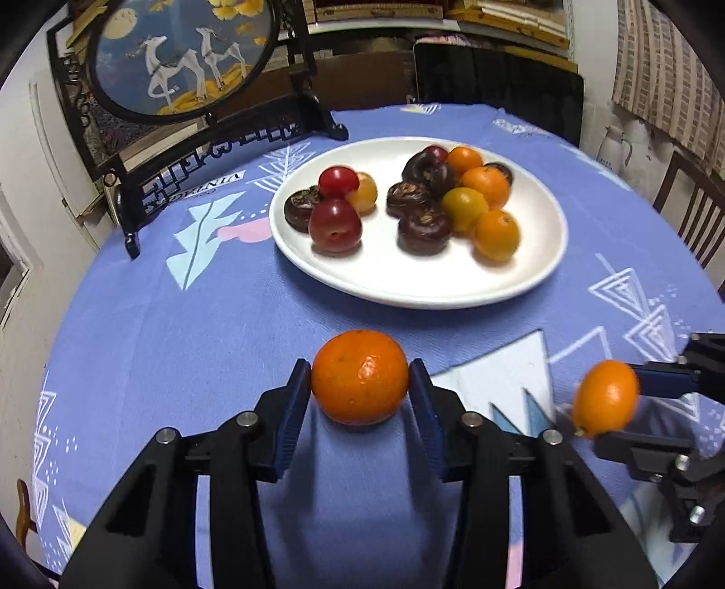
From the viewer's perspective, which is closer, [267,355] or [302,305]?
[267,355]

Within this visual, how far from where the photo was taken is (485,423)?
0.07 metres

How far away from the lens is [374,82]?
88.3 centimetres

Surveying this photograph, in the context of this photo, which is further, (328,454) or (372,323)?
(372,323)

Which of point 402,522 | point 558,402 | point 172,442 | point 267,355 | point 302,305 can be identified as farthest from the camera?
point 302,305

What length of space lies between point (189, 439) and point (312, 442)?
7.7 centimetres

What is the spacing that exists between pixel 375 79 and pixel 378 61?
0.08 m

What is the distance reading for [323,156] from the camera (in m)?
0.28

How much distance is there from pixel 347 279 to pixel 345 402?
98mm

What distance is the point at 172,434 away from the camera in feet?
0.21

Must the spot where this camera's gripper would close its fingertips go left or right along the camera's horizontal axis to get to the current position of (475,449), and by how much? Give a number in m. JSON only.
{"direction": "right", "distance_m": 0.032}

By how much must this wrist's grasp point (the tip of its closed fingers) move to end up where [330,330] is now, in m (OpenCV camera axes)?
(-0.018, -0.014, 0.047)

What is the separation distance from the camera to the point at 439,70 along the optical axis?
164.6 centimetres

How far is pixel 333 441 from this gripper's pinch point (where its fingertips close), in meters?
0.04

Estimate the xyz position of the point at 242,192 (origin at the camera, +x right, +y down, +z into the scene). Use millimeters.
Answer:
(-153, -138, 325)

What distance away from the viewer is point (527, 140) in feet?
1.18

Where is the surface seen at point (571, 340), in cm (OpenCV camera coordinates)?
(14.5, 2.9, 14.8)

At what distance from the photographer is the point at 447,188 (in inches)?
8.29

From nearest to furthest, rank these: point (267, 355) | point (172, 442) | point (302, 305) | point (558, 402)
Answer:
point (172, 442)
point (558, 402)
point (267, 355)
point (302, 305)

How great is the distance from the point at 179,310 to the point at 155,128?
1.20 m

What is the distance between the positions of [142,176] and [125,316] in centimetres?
22.5

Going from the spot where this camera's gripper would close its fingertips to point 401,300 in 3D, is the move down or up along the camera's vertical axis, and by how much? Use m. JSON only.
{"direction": "up", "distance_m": 0.034}

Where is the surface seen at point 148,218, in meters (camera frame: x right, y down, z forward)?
(-0.327, -0.123, 0.330)

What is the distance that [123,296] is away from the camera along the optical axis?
0.23 meters

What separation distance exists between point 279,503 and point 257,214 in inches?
10.53

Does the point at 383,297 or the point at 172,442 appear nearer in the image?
the point at 172,442

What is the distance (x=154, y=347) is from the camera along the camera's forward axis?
0.18m
